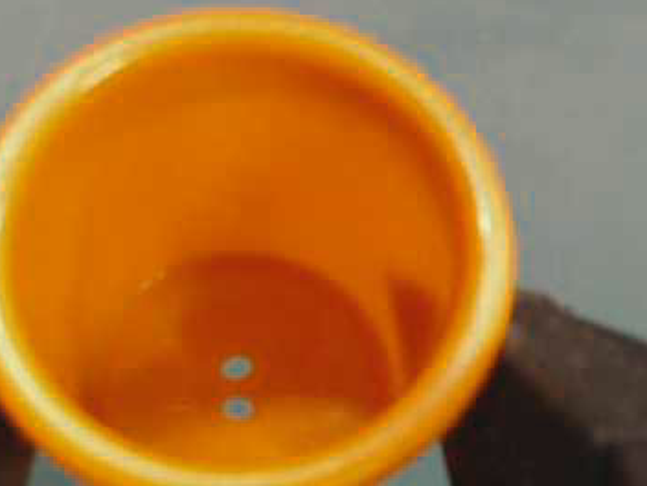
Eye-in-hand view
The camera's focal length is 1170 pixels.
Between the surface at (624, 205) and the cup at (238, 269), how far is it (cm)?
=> 10.1
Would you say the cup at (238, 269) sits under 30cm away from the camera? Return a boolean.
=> true
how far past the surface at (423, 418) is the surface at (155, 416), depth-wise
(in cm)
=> 5.1
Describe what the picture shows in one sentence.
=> A close view down into an empty, glossy orange cup with two small pale grey spots near the bottom, against a plain grey background with dark shapes at the lower edges.
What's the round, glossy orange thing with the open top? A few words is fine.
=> An orange cup
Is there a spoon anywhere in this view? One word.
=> No
